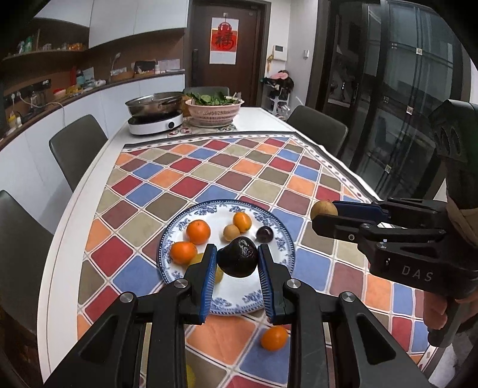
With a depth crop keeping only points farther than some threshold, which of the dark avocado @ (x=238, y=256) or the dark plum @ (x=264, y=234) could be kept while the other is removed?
The dark plum.

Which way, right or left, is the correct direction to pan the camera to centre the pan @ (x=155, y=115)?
Left.

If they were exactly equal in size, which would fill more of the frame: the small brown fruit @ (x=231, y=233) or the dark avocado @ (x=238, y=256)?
The dark avocado.

